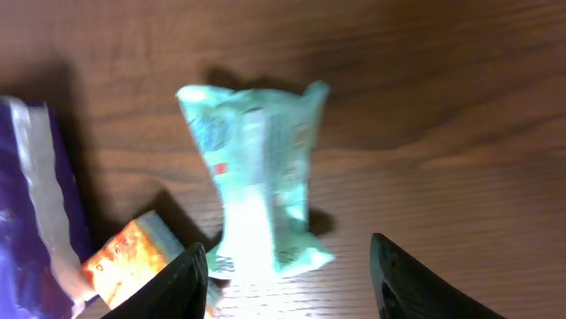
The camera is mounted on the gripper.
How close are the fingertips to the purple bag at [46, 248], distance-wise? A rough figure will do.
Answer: Close to 15 centimetres.
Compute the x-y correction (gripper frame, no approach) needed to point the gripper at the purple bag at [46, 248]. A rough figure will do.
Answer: Shift 13 centimetres left and 4 centimetres down.
